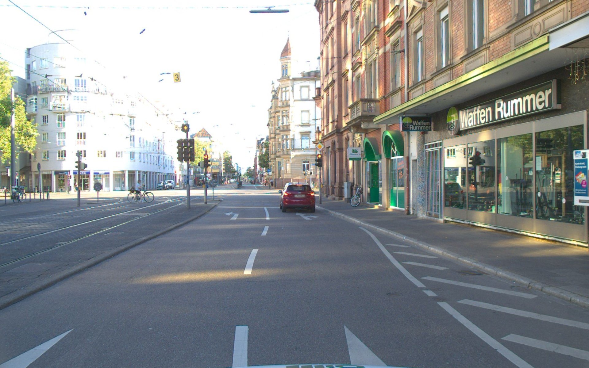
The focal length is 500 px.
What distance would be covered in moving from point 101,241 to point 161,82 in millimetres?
12370

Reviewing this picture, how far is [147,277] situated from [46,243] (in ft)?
17.8

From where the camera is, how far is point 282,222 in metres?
18.8

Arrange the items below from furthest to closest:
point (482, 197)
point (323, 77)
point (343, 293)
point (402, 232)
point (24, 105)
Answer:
point (24, 105)
point (323, 77)
point (482, 197)
point (402, 232)
point (343, 293)

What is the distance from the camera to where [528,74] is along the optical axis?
1113cm

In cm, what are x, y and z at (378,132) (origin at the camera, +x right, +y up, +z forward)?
(407, 239, 2535)

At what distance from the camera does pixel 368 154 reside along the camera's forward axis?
27238 millimetres

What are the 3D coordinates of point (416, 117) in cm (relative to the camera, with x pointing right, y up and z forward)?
(439, 228, 1854)

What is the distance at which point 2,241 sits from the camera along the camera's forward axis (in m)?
12.5

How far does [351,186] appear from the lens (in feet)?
105

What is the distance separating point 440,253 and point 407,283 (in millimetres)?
3629

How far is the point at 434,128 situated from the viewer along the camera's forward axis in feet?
57.7

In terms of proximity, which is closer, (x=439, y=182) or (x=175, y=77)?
(x=439, y=182)

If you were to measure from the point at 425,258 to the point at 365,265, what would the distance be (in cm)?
170

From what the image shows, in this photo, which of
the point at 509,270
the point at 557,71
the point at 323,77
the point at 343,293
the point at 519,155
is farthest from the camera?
the point at 323,77

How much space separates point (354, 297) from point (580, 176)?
5701mm

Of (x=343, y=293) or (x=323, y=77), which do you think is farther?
(x=323, y=77)

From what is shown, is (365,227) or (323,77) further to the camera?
(323,77)

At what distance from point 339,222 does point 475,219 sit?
5909 millimetres

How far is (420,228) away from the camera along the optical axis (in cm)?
1531

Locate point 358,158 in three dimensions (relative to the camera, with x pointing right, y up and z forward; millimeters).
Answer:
(3399, 1256, 28274)

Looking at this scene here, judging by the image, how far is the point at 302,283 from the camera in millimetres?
7535

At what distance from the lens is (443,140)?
16805 mm
